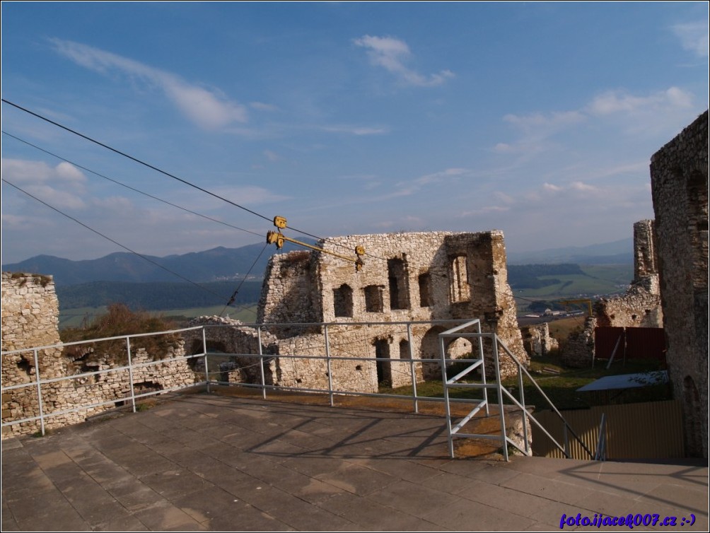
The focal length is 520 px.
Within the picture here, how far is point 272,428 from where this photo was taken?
6766mm

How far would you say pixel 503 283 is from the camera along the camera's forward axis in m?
23.5

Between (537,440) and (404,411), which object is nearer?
(404,411)

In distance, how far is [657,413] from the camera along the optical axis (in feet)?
33.3

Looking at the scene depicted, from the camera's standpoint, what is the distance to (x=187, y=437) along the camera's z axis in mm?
6715

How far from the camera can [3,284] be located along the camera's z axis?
1262cm

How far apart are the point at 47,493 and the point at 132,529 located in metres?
1.57

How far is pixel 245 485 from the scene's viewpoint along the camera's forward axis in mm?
4965

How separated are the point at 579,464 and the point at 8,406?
42.0 feet

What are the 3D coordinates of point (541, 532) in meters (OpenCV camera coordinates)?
(1.31, 1.88, 3.68)

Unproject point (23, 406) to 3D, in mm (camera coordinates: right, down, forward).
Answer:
(-8002, 3390, 12633)

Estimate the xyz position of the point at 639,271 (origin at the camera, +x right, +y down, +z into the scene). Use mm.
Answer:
(15373, 248, 28250)

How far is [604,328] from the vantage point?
23.5 metres

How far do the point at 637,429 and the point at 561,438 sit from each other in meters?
1.60

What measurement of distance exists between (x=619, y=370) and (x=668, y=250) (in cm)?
1225

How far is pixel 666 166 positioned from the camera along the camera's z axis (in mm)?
10508

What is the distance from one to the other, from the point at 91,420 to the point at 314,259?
1410 cm

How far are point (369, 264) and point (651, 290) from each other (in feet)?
50.3

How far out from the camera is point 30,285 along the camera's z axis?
12953 mm

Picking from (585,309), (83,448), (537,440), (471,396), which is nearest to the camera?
(83,448)

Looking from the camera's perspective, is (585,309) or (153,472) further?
(585,309)

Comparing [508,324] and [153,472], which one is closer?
[153,472]

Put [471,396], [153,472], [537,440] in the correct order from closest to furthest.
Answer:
[153,472] < [537,440] < [471,396]
